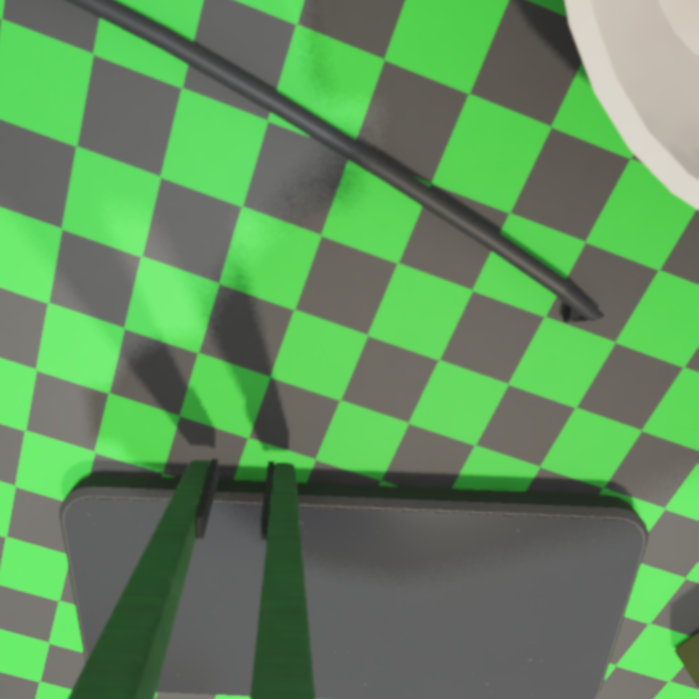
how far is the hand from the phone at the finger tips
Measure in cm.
approximately 4.7 centimetres
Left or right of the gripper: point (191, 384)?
left
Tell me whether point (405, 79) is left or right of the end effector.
right
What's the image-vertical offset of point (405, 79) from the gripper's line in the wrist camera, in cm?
8.1 centimetres up
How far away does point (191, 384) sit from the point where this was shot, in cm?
approximately 12.8 centimetres
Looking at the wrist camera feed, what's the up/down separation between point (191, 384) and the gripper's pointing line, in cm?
1.8 centimetres up
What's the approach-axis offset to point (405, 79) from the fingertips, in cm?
approximately 0.5 centimetres
